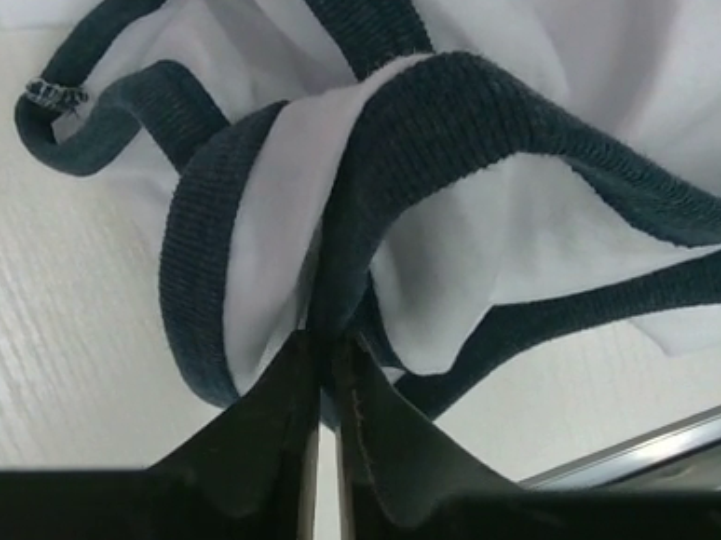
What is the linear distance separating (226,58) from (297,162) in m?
0.047

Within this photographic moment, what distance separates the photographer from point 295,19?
14.6 centimetres

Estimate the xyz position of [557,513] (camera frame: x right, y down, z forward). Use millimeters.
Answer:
(9, 11, 34)

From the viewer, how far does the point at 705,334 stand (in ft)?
0.609

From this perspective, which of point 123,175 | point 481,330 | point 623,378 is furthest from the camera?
point 623,378

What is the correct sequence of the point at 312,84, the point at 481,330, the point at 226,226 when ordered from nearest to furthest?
the point at 226,226 → the point at 312,84 → the point at 481,330

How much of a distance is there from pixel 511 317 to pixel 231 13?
9.3 cm

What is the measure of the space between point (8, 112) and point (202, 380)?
11.2 centimetres

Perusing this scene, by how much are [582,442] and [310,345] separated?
0.151 m

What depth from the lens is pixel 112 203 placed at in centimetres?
20.9

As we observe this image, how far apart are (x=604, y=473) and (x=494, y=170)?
16.9 cm

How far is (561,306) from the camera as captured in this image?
167mm

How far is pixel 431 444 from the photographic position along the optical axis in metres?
0.090

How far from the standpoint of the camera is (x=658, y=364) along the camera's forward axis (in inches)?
9.74

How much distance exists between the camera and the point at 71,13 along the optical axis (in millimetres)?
195

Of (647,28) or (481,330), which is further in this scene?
(481,330)

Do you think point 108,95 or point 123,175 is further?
point 123,175

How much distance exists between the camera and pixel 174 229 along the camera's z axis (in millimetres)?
130

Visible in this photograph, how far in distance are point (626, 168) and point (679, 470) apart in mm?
182

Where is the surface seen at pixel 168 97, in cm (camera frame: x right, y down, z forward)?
(-3.7, -3.4, 13.9)

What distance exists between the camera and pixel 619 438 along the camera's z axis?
0.252 meters

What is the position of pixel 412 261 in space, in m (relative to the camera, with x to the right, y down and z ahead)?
(0.009, -0.002, 0.133)

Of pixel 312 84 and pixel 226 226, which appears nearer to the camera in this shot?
pixel 226 226
